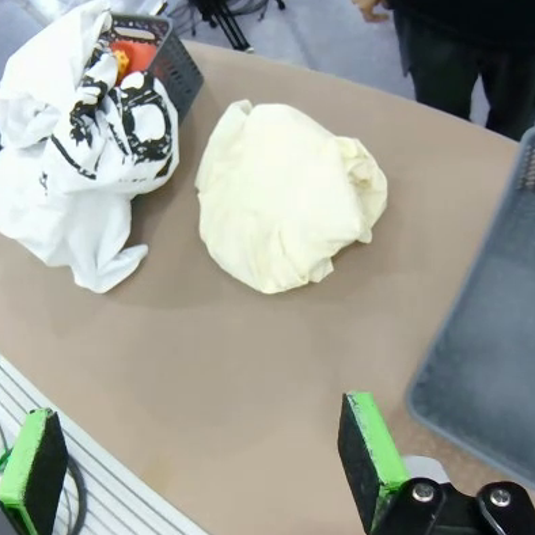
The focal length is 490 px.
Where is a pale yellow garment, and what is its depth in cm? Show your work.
Position in the image: (292, 192)
Endpoints: (243, 281), (322, 127)
Size in pixels = sqrt((322 - 243)**2 + (281 - 127)**2) = 173 px
Physical size ~ 20.5 cm
Distance = focal length * physical size / size in pixels = 490 * 20.5 / 173 = 58.1 cm
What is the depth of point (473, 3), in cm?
53.8
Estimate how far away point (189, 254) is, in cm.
64.8
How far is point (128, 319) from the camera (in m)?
0.666
